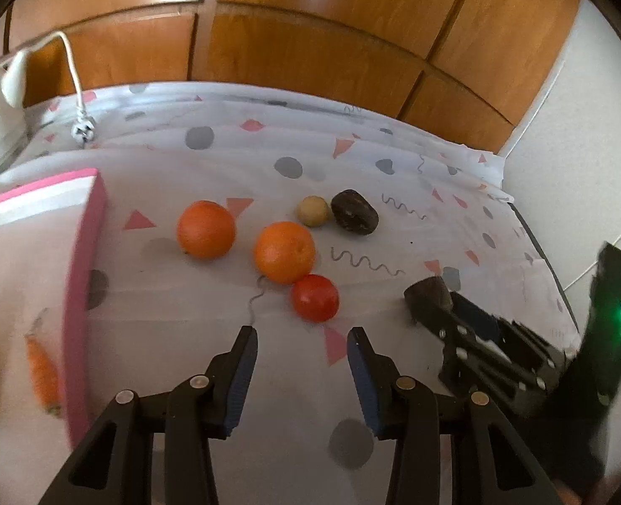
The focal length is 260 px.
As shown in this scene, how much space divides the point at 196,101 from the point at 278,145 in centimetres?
16.0

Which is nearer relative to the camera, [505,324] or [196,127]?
[505,324]

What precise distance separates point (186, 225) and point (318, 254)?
4.00 inches

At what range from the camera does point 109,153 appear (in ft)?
0.591

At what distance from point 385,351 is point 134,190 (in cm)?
23.5

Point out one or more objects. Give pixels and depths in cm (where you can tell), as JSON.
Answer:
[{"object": "small glossy red tomato", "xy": [315, 298], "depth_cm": 14.8}, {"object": "small round tan fruit", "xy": [313, 211], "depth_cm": 20.7}, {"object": "shallow pink-rimmed tray", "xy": [90, 241], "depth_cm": 12.7}, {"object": "round orange fruit", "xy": [285, 252], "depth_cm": 15.4}, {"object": "orange carrot", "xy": [43, 375]}]

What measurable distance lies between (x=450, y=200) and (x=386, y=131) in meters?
0.166

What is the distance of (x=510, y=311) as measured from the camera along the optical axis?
24.0 centimetres

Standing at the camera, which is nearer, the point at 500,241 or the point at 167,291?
the point at 167,291

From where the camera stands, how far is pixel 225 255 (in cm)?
17.0

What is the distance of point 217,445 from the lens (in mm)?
96

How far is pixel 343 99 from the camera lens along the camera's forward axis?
39.2cm

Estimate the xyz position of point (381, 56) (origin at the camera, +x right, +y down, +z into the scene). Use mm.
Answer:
(124, -333, 333)

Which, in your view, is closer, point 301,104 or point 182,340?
point 182,340

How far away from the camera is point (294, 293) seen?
0.152 meters

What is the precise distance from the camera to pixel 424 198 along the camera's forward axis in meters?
0.316

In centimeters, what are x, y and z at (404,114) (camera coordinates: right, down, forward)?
(18.8, -27.5, 43.6)

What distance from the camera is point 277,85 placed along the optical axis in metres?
0.349
